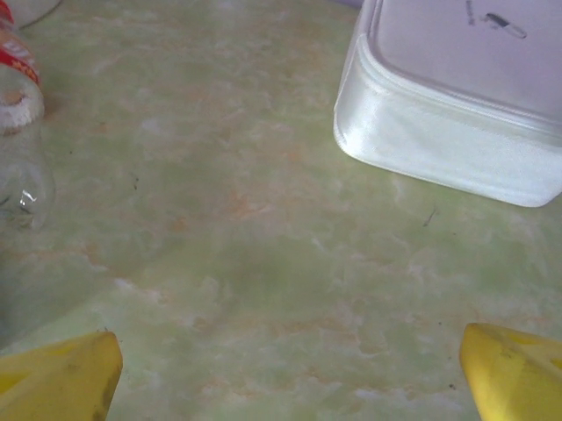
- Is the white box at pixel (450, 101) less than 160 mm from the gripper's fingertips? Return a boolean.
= False
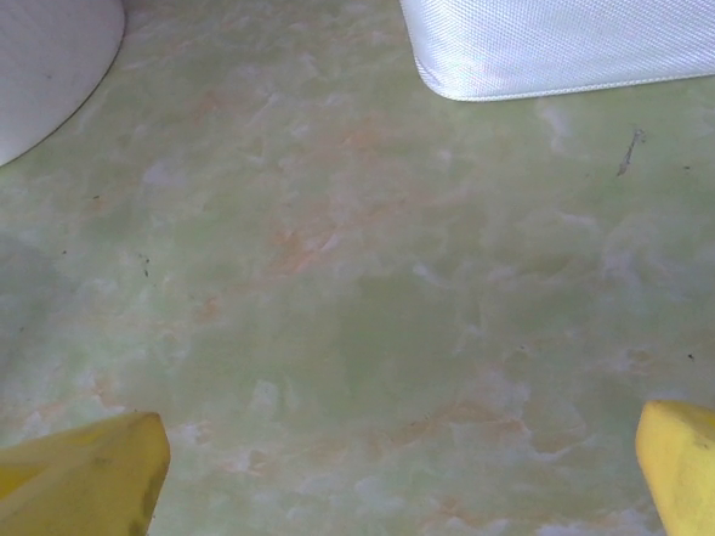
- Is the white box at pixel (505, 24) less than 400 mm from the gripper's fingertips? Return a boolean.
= True
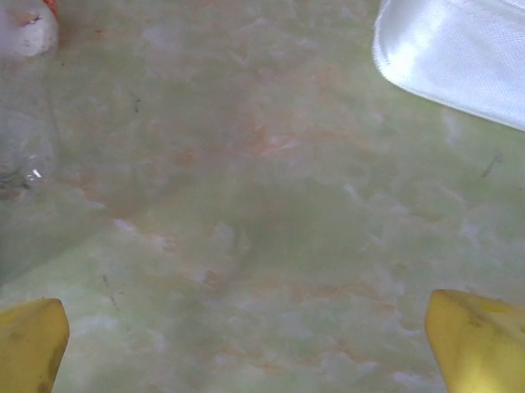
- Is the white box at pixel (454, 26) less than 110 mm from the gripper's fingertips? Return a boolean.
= False
